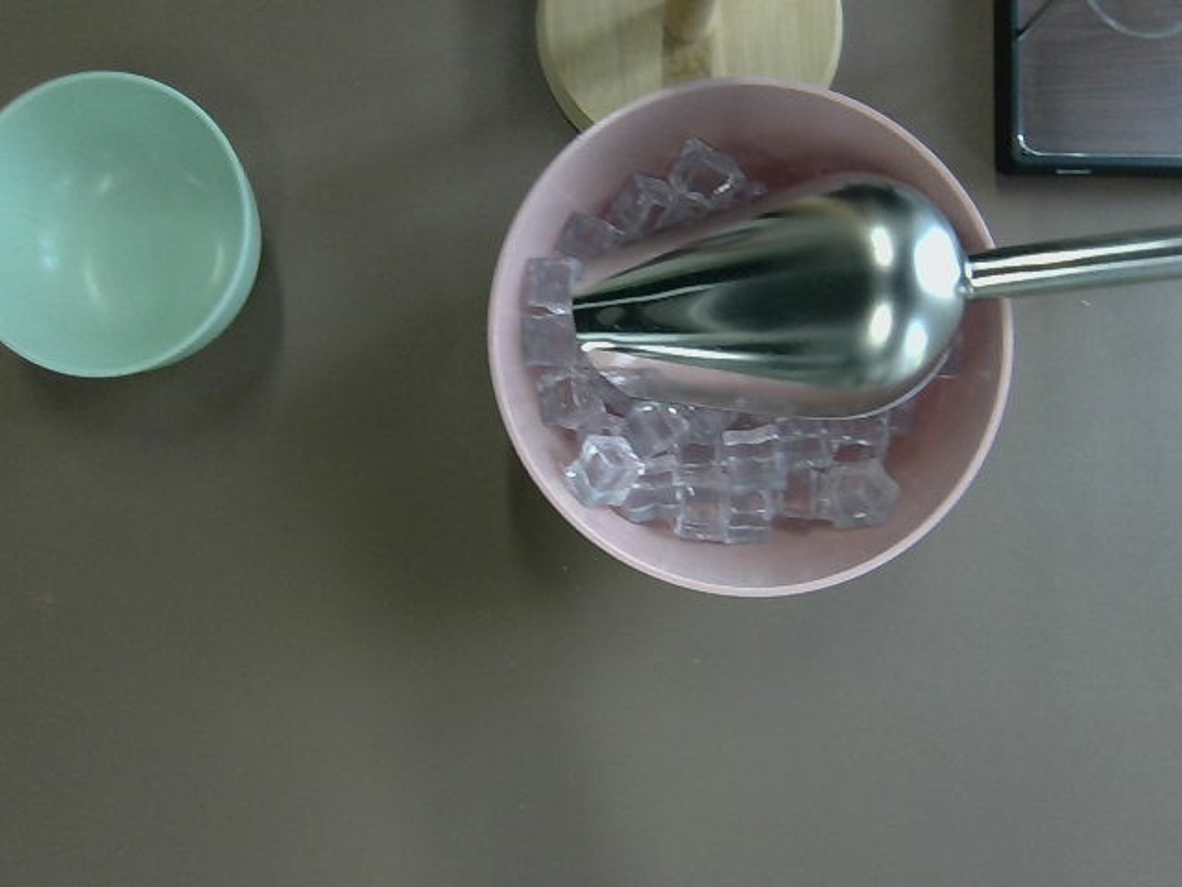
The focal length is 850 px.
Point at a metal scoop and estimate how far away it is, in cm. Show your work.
Pixel: (819, 305)
Edge pixels: (851, 182), (909, 392)
Span in pixels = sqrt((909 - 851)^2 + (392 - 182)^2) = 218 px
Physical span ≈ 8.3 cm
Distance from the camera = focal length * physical span / span in pixels = 850 * 8.3 / 218 = 32.4 cm
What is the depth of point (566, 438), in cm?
36.7
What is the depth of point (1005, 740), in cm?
41.9
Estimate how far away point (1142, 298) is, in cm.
42.6
